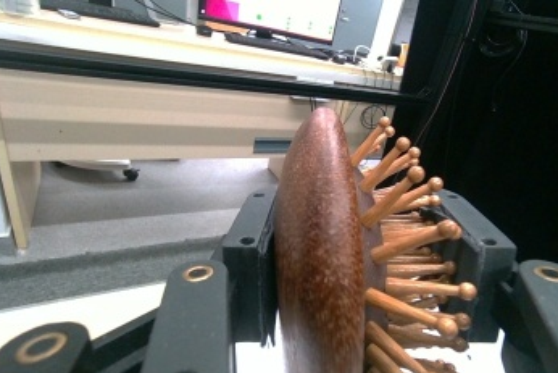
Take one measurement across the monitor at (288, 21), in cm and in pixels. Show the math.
Physical size: about 54.1 cm
Edges: (215, 21), (336, 21)
Apparent size = 336 - 215 = 121 px
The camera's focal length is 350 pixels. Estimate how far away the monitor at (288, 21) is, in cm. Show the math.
Depth = focal length * physical size / apparent size = 350 * 54.1 / 121 = 156.5 cm
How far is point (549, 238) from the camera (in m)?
1.192
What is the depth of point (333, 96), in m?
1.109
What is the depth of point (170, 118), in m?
1.211
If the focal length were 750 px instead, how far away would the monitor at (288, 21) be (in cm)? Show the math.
Depth = focal length * physical size / apparent size = 750 * 54.1 / 121 = 335.3 cm
